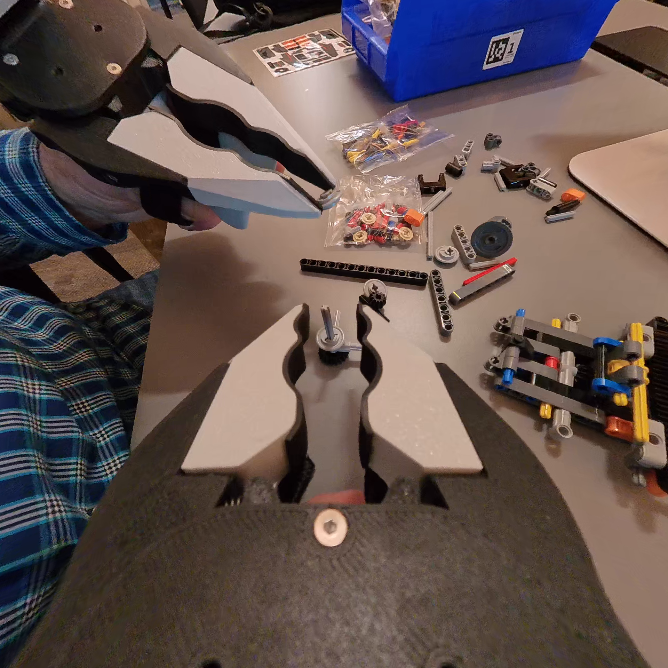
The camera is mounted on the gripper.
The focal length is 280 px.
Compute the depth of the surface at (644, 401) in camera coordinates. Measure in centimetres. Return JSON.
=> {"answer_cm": 13.8}
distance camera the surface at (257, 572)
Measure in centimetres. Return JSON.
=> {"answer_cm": 4.4}
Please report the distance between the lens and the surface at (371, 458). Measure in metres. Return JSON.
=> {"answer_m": 0.075}
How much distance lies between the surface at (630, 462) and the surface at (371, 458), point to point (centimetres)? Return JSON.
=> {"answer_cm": 15.0}
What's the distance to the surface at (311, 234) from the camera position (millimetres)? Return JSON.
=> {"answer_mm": 260}
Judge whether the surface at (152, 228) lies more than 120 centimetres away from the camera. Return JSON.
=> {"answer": false}
